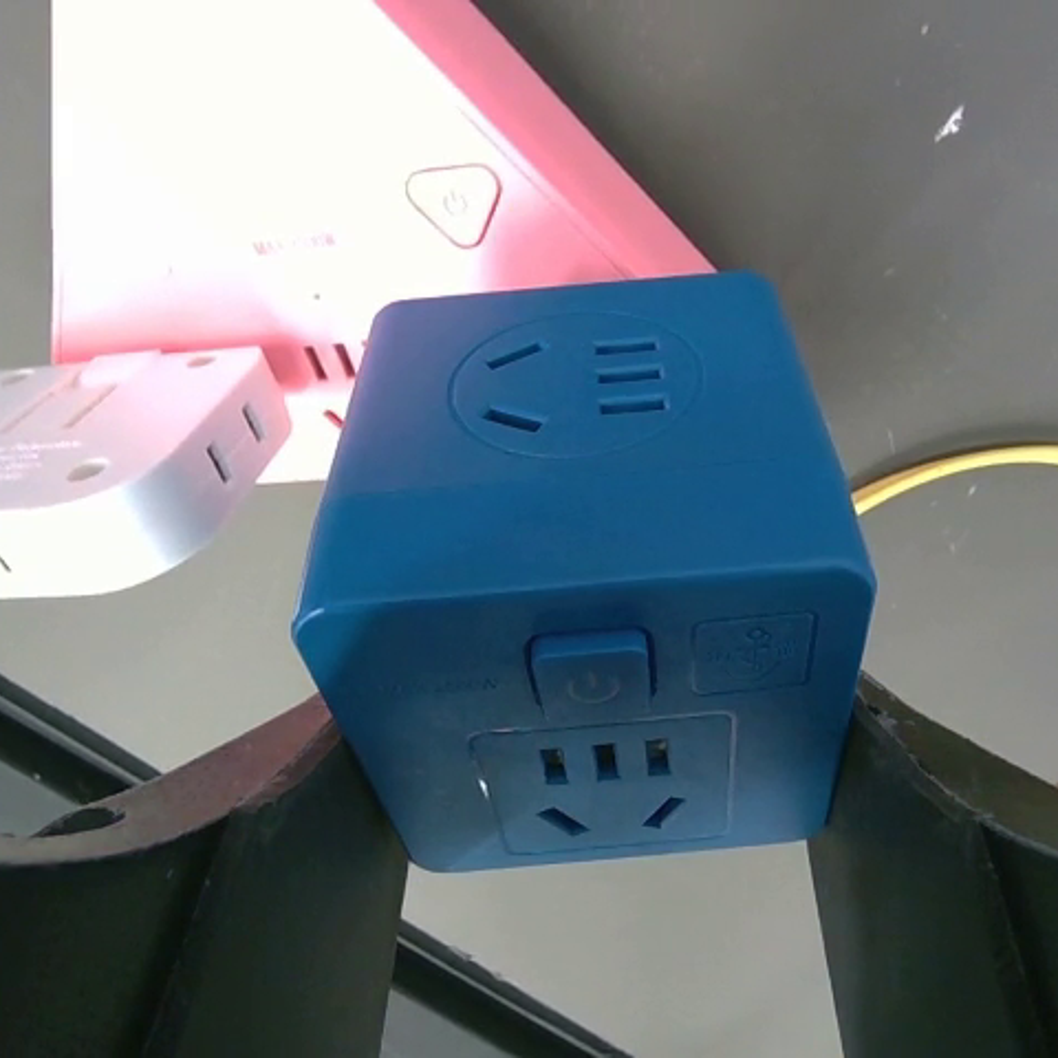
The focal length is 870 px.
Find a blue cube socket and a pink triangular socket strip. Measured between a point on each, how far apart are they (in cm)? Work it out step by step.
Blue cube socket: pixel (585, 605), depth ≈ 8.3 cm
Pink triangular socket strip: pixel (276, 170), depth ≈ 14.1 cm
Difference in the image plane ≈ 8.6 cm
Depth difference = 14.1 - 8.3 = 5.8 cm
Distance = sqrt(difference in the image plane^2 + depth difference^2) = sqrt(8.6^2 + 5.8^2) = 10.4 cm
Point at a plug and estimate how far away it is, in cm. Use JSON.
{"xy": [91, 474], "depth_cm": 13.1}
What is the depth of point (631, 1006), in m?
0.326
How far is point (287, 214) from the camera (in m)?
0.146
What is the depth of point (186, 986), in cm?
6.4
